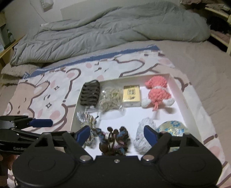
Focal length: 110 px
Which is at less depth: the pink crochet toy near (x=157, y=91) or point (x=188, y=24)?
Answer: The pink crochet toy near (x=157, y=91)
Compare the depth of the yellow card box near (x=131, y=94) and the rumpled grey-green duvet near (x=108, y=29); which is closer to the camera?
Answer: The yellow card box
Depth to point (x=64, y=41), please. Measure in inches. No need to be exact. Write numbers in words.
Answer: Twenty-five inches
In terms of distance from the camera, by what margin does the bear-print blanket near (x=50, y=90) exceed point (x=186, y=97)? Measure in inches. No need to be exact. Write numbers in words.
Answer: Six inches
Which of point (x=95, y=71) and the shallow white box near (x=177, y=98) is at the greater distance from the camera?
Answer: Point (x=95, y=71)
